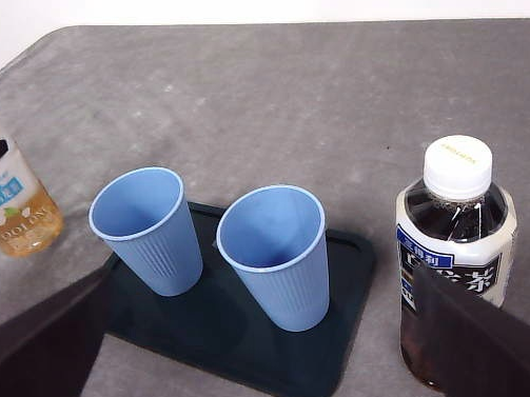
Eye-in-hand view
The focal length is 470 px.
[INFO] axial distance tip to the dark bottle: 10.1 cm
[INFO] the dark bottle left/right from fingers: 9.5 cm right
